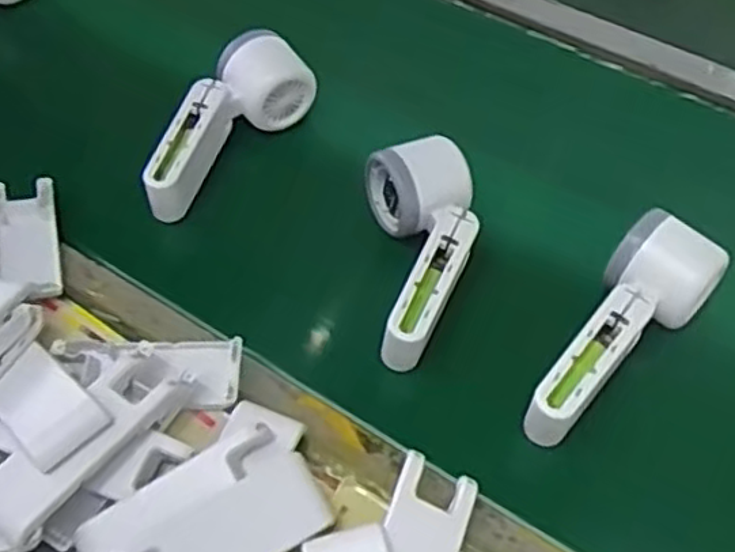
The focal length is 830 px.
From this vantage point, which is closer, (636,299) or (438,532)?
(438,532)

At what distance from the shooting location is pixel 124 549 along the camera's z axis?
37.5cm

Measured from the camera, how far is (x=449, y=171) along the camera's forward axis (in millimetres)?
538

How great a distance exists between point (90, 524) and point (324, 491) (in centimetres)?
11.3

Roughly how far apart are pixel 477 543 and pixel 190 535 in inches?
5.54

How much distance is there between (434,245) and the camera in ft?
1.67

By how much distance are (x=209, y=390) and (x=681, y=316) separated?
280 mm

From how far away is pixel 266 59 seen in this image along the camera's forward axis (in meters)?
0.59

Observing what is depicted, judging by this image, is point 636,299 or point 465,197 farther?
point 465,197

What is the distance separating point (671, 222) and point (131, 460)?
335 mm

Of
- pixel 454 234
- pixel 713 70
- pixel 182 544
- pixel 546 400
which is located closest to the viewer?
pixel 182 544

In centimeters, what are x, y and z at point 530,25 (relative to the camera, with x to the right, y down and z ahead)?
(14.1, -21.7, 70.8)

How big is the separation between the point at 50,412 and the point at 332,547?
0.498 feet

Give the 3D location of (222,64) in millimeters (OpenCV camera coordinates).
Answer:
(-106, -153, 593)

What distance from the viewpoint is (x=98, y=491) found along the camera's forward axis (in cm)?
41.2

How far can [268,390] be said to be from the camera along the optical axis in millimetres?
468

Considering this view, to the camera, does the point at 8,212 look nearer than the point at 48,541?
No

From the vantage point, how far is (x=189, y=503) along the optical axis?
392 millimetres

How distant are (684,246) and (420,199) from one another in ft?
0.53

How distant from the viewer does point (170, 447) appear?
43.9cm

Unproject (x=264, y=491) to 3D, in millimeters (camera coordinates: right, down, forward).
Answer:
(-49, 102, 405)

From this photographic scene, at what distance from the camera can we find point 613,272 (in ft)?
1.67

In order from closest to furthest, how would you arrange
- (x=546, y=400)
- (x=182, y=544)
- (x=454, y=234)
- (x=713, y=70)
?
(x=182, y=544) < (x=546, y=400) < (x=454, y=234) < (x=713, y=70)
